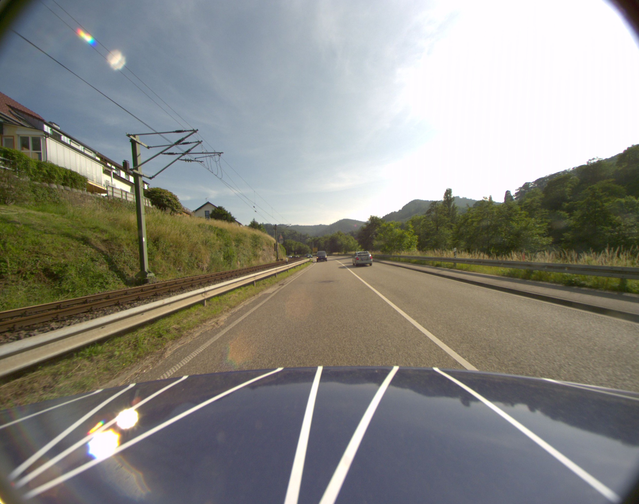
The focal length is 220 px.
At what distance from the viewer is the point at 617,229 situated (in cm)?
4766

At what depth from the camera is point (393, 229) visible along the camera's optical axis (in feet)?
104

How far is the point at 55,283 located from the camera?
8.39 metres

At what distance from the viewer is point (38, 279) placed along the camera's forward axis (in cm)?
809

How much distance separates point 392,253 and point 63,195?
32682 millimetres

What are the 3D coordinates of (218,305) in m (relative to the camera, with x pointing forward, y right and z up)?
(6.56, -2.99, -1.50)

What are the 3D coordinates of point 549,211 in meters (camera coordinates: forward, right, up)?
(76.57, 78.10, 14.59)

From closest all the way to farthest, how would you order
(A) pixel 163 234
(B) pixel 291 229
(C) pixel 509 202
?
1. (A) pixel 163 234
2. (C) pixel 509 202
3. (B) pixel 291 229

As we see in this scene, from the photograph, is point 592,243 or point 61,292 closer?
point 61,292

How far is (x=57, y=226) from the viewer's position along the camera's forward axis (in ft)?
35.6

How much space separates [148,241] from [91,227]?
253 cm

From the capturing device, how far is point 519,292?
7074 mm

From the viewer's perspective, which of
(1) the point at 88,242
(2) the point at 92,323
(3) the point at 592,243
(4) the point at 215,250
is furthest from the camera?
(3) the point at 592,243

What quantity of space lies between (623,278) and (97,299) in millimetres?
15489

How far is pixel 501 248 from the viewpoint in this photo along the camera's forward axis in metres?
32.4

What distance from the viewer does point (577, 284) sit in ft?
22.4

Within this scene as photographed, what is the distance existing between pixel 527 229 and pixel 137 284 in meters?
40.2

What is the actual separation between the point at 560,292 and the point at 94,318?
1228cm

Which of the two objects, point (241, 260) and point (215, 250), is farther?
point (241, 260)

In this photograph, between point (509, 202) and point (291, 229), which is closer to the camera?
point (509, 202)

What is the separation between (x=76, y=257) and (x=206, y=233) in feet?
37.1

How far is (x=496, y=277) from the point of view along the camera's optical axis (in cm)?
1014

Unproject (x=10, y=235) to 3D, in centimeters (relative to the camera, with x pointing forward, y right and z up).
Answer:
(867, -1197, 73)
